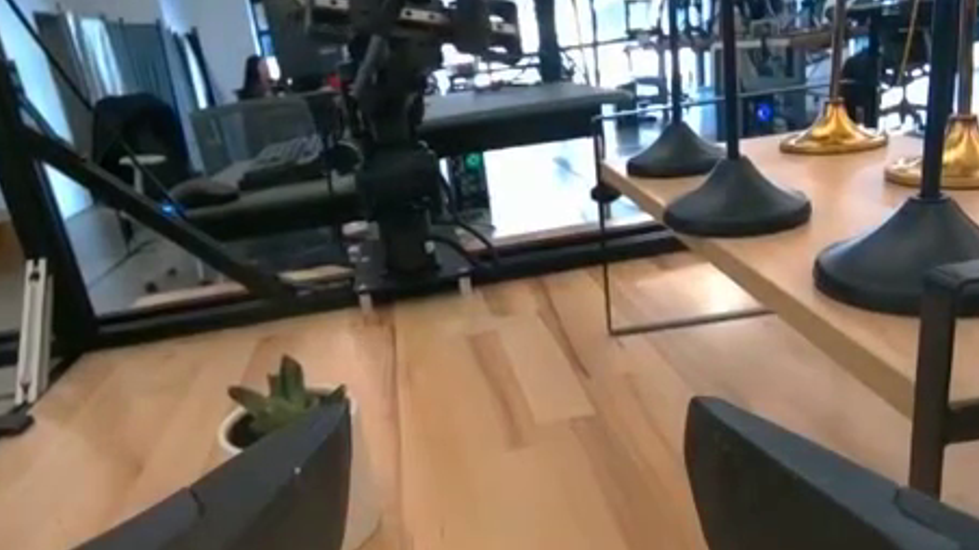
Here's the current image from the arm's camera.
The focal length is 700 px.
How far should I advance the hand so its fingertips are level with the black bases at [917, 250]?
The fingertips would come level with the black bases at [917, 250] after a forward move of 124 mm.
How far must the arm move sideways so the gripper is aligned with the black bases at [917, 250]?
The left/right displacement of the black bases at [917, 250] relative to the tool tip is 139 mm right.
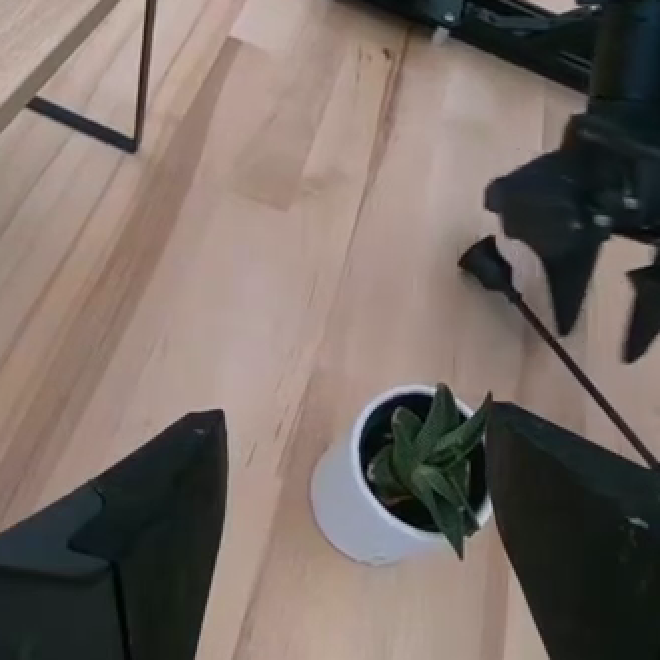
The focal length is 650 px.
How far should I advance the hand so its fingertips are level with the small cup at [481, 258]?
The fingertips would come level with the small cup at [481, 258] after a forward move of 341 mm.
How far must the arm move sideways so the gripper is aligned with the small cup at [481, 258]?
The left/right displacement of the small cup at [481, 258] relative to the tool tip is 113 mm right.
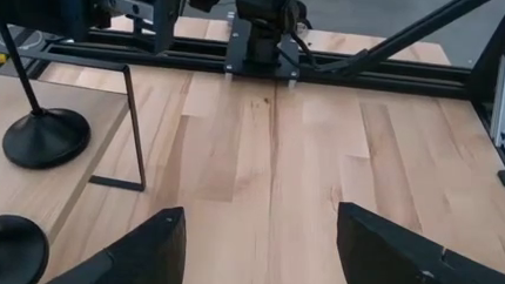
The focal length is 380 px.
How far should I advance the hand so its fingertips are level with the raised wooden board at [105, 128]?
The fingertips would come level with the raised wooden board at [105, 128] after a forward move of 226 mm.
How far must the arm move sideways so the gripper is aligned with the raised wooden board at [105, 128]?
The left/right displacement of the raised wooden board at [105, 128] relative to the tool tip is 121 mm left.
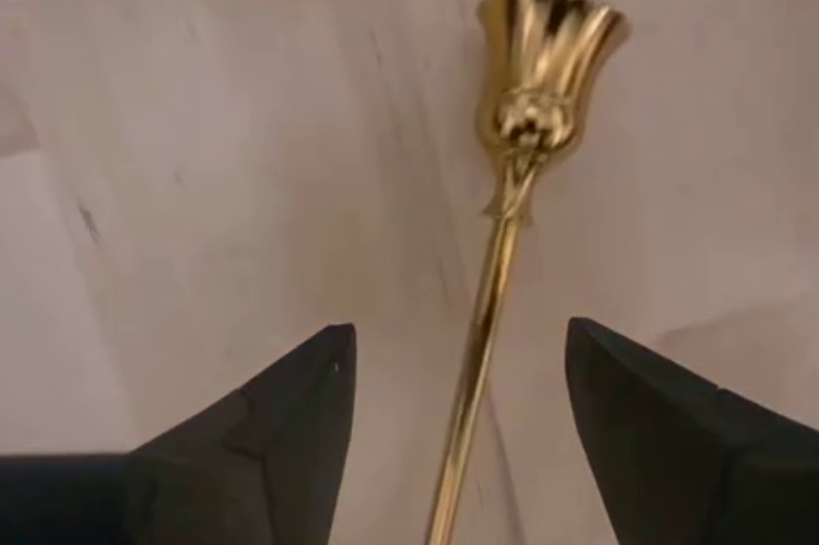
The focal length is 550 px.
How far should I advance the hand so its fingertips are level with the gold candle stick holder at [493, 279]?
The fingertips would come level with the gold candle stick holder at [493, 279] after a forward move of 29 mm.
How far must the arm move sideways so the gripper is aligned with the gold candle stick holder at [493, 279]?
The left/right displacement of the gold candle stick holder at [493, 279] relative to the tool tip is 9 mm right.
